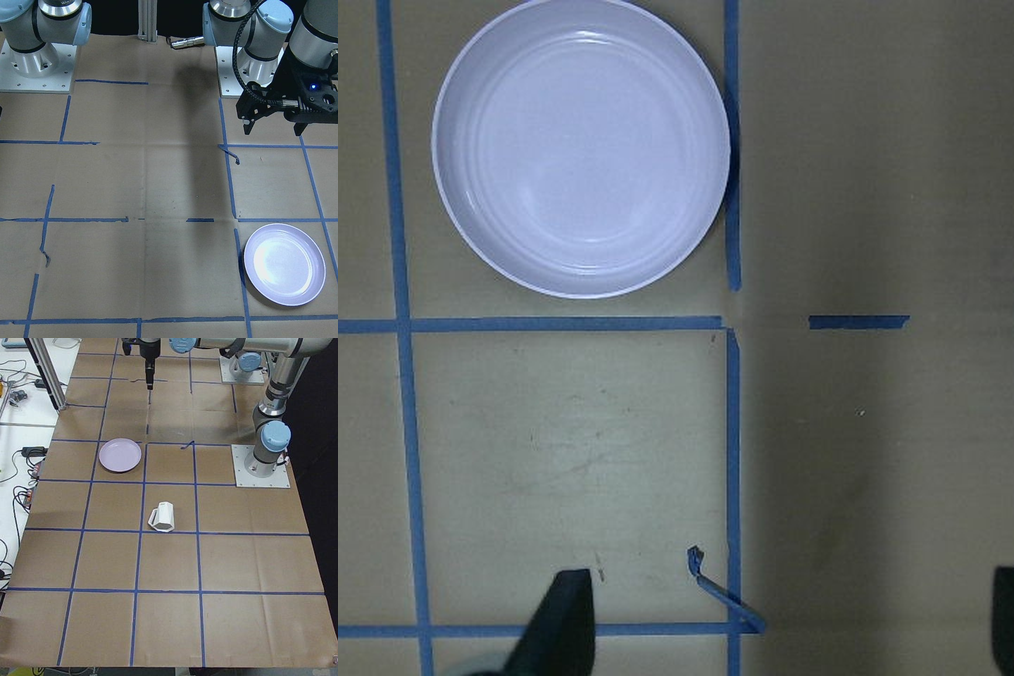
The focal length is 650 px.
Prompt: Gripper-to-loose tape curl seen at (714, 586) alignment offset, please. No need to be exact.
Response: Slide 4 cm to the left and 17 cm down.

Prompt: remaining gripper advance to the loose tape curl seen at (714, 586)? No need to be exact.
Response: That'd be 33 cm.

